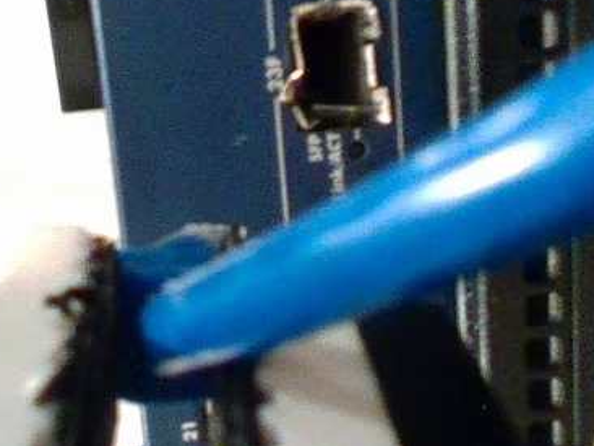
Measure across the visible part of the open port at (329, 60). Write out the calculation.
Physical size ≈ 1.7 cm
Endpoints: (321, 1), (340, 131)
Size in pixels = √((340 − 321)² + (131 − 1)²) = 131 px
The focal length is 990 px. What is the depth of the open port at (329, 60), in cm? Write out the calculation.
Distance = focal length × physical size ÷ size in pixels = 990 × 1.7 ÷ 131 = 12.8 cm
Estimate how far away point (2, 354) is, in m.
0.083
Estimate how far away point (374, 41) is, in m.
0.130
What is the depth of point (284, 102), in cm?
13.2
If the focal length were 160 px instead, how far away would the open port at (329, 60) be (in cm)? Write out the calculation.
Distance = focal length × physical size ÷ size in pixels = 160 × 1.7 ÷ 131 = 2.1 cm
